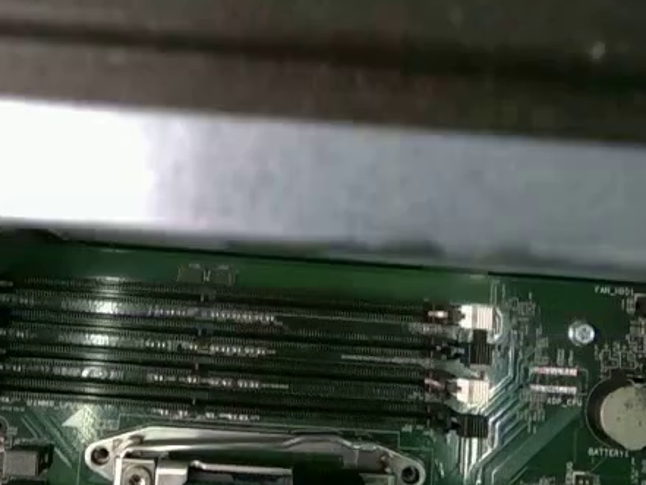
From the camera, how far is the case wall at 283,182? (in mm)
32

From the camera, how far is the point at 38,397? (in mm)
169

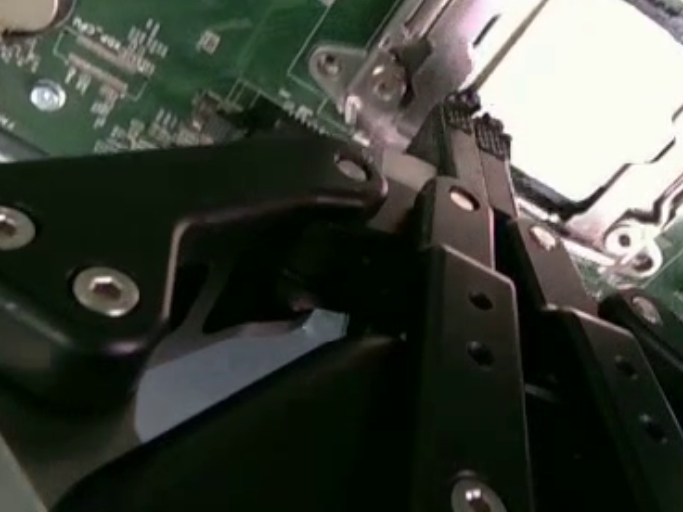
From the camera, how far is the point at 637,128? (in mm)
155

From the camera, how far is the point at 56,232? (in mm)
77

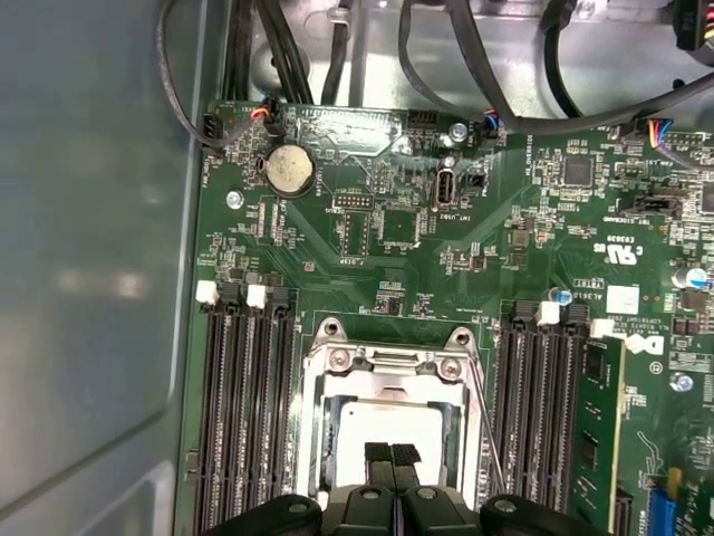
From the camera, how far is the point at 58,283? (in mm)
116

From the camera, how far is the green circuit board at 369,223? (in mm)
190

